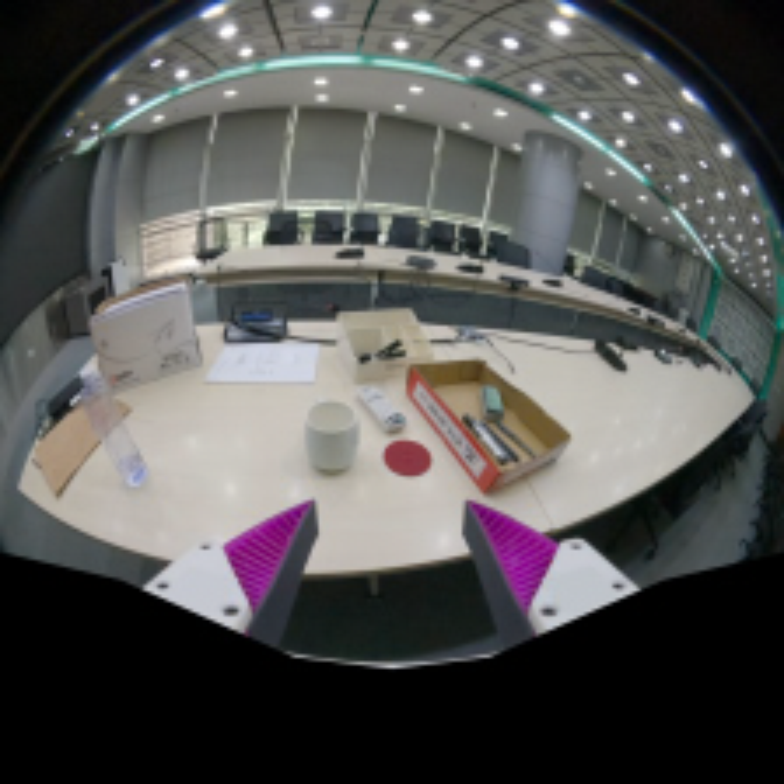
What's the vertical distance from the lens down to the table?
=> 0.417 metres.
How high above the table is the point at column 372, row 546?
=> 0.000 metres.
